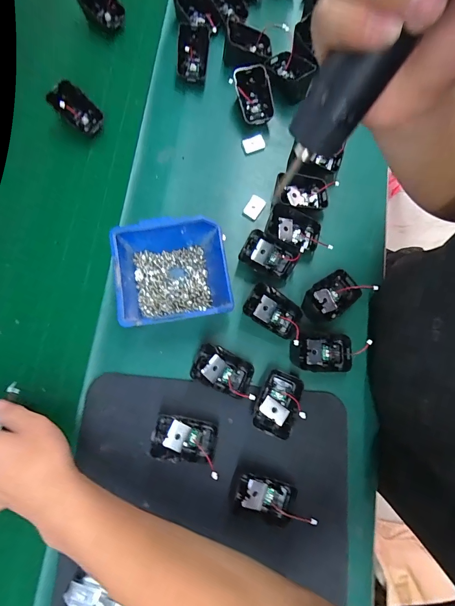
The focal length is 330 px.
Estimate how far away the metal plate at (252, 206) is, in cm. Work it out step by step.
Endpoints: (261, 197), (247, 218)
Physical size: about 3.3 cm
Size in pixels = sqrt((261 - 247)^2 + (218 - 197)^2) = 25 px
Distance = focal length * physical size / size in pixels = 330 * 3.3 / 25 = 43.6 cm
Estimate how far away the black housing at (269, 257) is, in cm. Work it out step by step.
Endpoints: (244, 243), (294, 268)
Physical size: about 6.9 cm
Size in pixels = sqrt((294 - 244)^2 + (268 - 243)^2) = 56 px
Distance = focal length * physical size / size in pixels = 330 * 6.9 / 56 = 40.7 cm
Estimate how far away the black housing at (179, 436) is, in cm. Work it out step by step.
Endpoints: (150, 439), (216, 439)
Physical size: about 7.1 cm
Size in pixels = 216 - 150 = 66 px
Distance = focal length * physical size / size in pixels = 330 * 7.1 / 66 = 35.5 cm
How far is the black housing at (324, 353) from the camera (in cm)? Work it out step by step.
Endpoints: (289, 352), (352, 353)
Physical size: about 7.4 cm
Size in pixels = sqrt((352 - 289)^2 + (353 - 352)^2) = 63 px
Distance = focal length * physical size / size in pixels = 330 * 7.4 / 63 = 38.8 cm
